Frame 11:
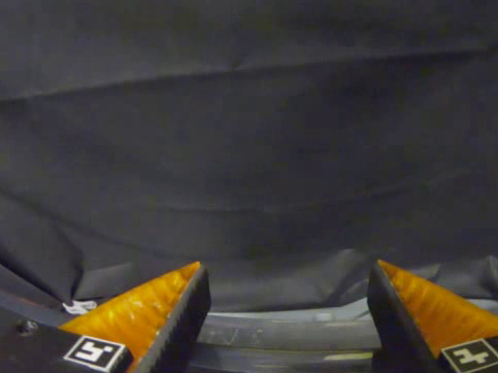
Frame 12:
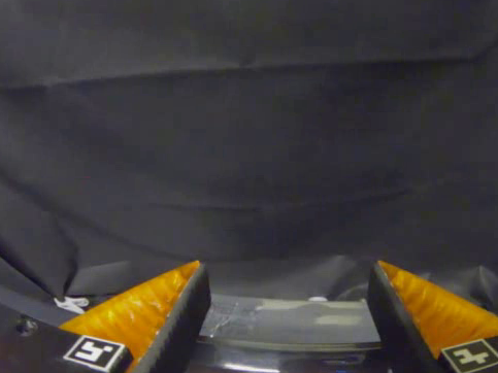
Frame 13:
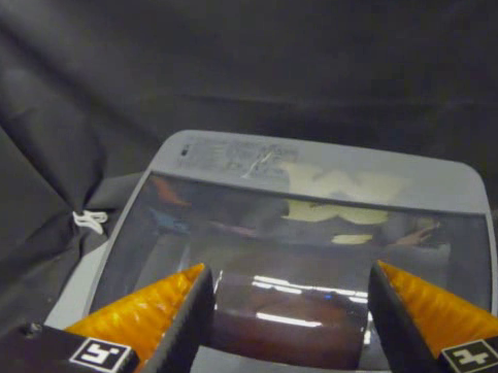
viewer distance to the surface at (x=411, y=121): 45 cm
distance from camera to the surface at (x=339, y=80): 41 cm
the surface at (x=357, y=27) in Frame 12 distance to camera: 32 cm
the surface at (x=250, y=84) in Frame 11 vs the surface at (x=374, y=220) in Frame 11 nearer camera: The surface at (x=250, y=84) in Frame 11
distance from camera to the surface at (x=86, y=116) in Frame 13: 55 cm
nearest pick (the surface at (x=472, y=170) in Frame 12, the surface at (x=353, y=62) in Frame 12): The surface at (x=353, y=62) in Frame 12
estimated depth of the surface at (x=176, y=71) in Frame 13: 44 cm
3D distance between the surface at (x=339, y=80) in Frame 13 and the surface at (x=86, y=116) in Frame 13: 44 cm
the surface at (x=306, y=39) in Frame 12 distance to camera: 34 cm
